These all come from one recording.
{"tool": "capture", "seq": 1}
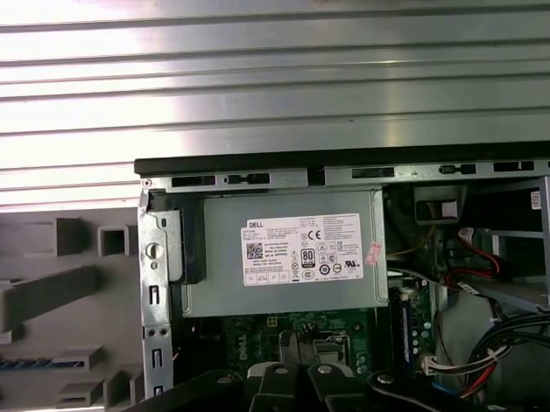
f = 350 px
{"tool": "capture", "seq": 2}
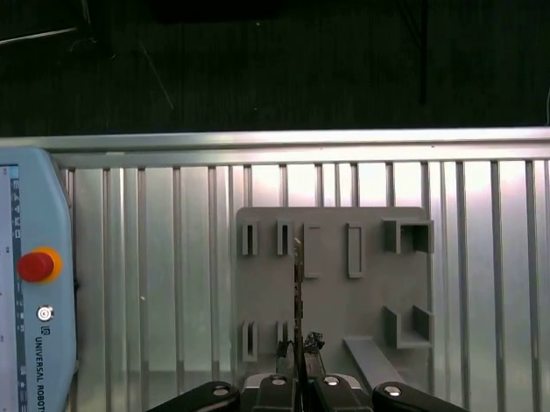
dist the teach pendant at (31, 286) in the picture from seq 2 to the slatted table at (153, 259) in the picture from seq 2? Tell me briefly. Close to 0.121 metres.
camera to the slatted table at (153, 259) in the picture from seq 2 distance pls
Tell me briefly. I'd say 0.383 metres.
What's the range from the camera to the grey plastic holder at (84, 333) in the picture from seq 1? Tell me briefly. 0.365 metres, roughly.
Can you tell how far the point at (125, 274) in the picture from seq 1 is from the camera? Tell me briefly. 0.370 metres or so.
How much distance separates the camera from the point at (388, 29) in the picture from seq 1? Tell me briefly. About 0.394 metres.
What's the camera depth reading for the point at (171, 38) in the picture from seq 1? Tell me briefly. Roughly 0.387 metres.
